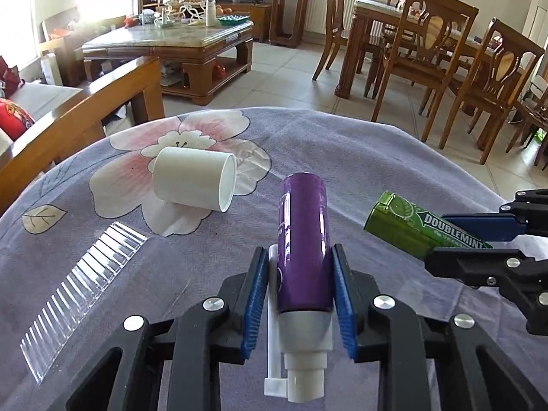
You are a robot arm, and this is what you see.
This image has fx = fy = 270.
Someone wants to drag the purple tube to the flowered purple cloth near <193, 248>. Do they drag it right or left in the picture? left
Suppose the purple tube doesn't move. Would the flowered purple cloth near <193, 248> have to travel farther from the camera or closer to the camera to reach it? closer
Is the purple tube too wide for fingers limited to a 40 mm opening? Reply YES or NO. NO
